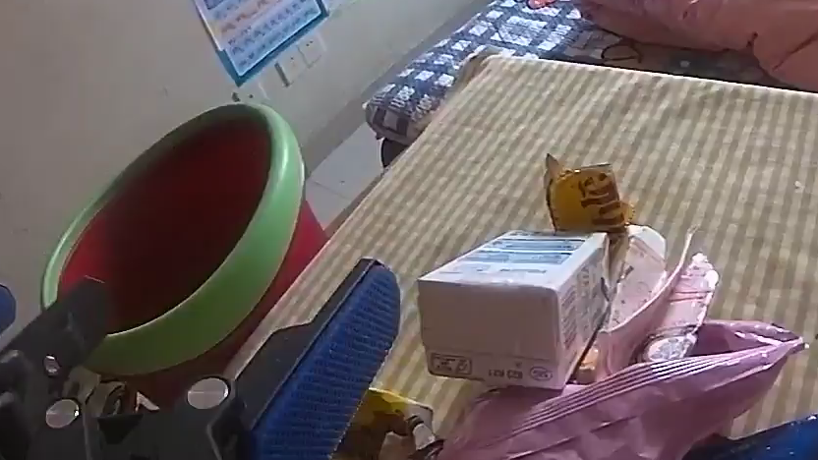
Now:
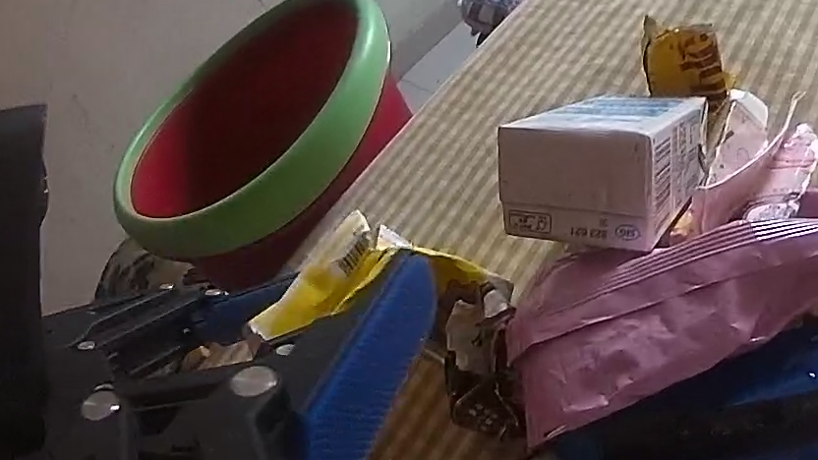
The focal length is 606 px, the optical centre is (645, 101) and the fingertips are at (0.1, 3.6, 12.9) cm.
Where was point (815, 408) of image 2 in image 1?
out of view
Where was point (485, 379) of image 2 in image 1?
out of view
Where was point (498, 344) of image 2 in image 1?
out of view
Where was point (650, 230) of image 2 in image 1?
[561, 370]
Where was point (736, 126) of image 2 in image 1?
[636, 260]
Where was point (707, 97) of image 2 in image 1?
[607, 232]
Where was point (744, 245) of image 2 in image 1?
[646, 385]
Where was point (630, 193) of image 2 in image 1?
[541, 339]
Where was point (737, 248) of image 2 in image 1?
[640, 388]
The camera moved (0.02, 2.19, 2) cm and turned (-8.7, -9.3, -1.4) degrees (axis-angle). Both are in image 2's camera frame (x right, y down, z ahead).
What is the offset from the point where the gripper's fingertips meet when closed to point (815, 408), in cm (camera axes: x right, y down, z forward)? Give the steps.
Match in image 1: out of view, so can't triangulate
Depth by eye: about 14.6 cm
Right of the camera: about 4.6 cm
Down from the camera: about 8.4 cm
From the fingertips = (right, down, depth) - fingertips = (4.6, 8.4, 14.6) - (0.1, 3.6, 12.9) = (4.5, 4.8, 1.7) cm
If I closed now, would that point be between the fingertips? no
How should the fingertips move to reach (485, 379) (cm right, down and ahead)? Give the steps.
Match in image 1: out of view, so can't triangulate
Depth by eye: about 18.1 cm
Right of the camera: about -5.3 cm
Down from the camera: about 9.3 cm
From the fingertips = (right, down, depth) - fingertips = (-5.3, 9.3, 18.1) - (0.1, 3.6, 12.9) = (-5.4, 5.7, 5.2) cm
If I closed now, would that point be between the fingertips? no
